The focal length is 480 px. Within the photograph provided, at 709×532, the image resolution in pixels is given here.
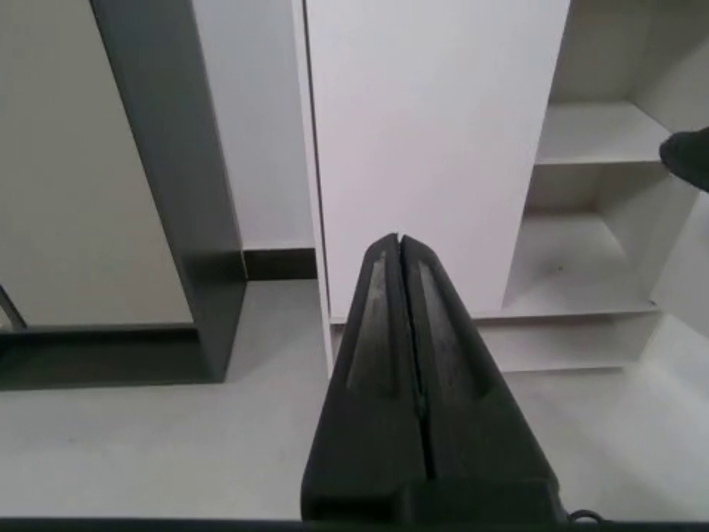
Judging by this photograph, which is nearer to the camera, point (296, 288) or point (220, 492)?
point (220, 492)

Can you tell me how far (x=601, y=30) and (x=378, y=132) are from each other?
15.40 inches

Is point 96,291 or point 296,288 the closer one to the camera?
point 96,291

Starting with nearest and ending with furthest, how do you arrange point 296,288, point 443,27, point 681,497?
point 443,27 < point 681,497 < point 296,288

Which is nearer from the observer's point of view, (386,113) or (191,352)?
(386,113)

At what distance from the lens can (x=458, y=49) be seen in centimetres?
41.8

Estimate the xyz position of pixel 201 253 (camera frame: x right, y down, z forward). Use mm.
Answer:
(-195, -16, 622)

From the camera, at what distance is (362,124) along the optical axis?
1.498 feet

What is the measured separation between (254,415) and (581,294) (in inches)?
18.28

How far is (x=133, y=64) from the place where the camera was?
455 millimetres

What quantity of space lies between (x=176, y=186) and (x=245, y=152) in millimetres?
198

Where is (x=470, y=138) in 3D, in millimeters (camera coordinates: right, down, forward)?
(112, -124, 468)

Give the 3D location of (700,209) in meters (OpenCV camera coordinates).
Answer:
(0.387, -0.063, 0.532)

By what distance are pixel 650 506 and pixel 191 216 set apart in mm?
645

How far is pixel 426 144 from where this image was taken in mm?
470

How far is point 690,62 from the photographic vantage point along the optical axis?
552 mm

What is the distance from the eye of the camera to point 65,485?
581 mm

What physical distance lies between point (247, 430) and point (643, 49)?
728 mm

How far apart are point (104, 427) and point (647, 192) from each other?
0.78 meters

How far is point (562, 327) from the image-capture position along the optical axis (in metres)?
0.72

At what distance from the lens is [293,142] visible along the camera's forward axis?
28.41 inches

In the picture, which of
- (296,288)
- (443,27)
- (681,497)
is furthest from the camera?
(296,288)

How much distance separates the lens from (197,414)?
2.130ft
